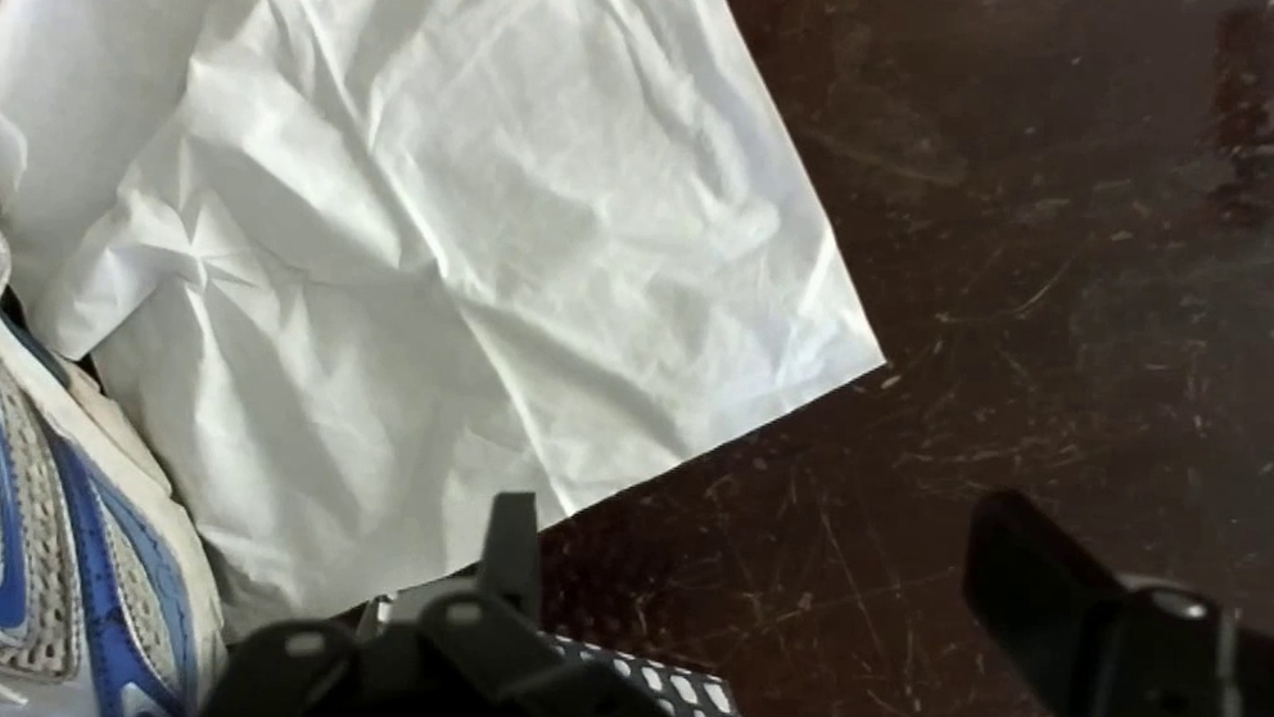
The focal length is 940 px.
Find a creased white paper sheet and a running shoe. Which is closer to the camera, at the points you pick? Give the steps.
Creased white paper sheet: at (448, 257), depth ≈ 24.4 cm
Running shoe: at (14, 528), depth ≈ 20.8 cm
Depths: 20.8 < 24.4
Closer: running shoe
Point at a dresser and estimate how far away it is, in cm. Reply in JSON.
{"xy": [1053, 334], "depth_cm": 27.0}
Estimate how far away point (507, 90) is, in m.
0.243
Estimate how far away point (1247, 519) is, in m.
0.284
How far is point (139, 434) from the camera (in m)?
0.253
